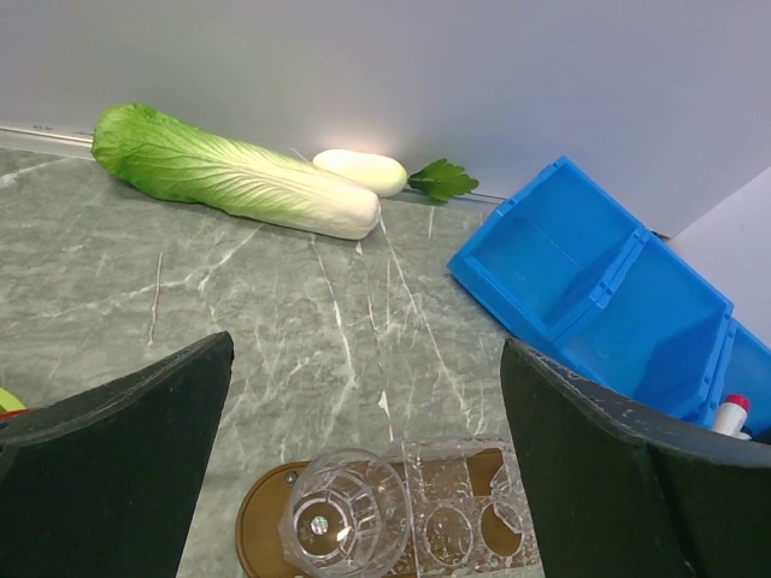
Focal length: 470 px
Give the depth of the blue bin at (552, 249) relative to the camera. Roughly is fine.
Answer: The blue bin at (552, 249) sits about 719 mm away.
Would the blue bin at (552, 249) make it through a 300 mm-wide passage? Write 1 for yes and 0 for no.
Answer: 1
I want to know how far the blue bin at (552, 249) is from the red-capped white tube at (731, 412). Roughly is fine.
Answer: Best guess: 313 mm.
